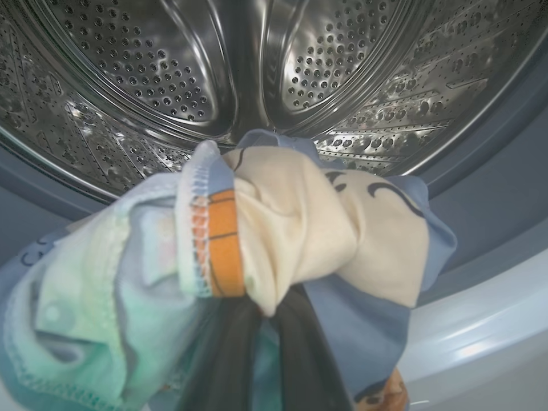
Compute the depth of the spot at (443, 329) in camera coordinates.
Approximately 0.199 meters.
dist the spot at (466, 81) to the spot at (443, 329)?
Approximately 0.256 meters.
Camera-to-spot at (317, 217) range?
Approximately 0.082 meters.
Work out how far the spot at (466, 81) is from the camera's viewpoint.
Approximately 0.294 meters.
